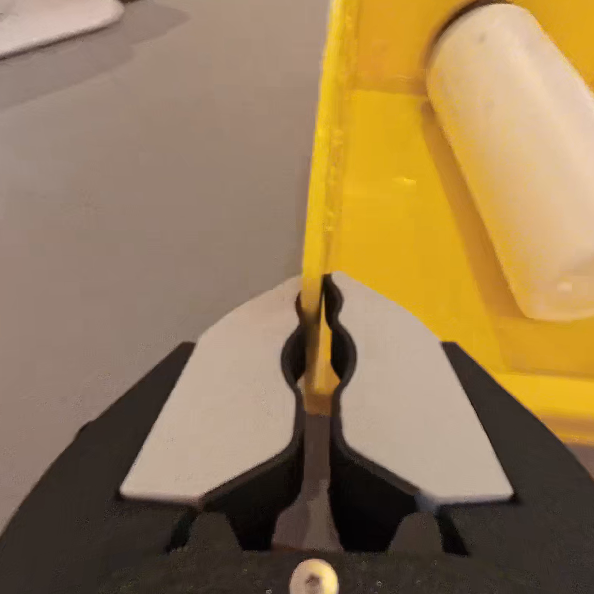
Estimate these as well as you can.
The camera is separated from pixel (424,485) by 0.062 m.
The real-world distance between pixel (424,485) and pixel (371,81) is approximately 0.319 m.
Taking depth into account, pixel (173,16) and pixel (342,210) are 0.259 m apart.
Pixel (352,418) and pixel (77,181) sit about 0.253 m from each other.
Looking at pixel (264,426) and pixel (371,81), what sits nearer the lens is pixel (264,426).
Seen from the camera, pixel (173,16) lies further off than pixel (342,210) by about 0.115 m.
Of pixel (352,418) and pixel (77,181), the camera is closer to pixel (352,418).
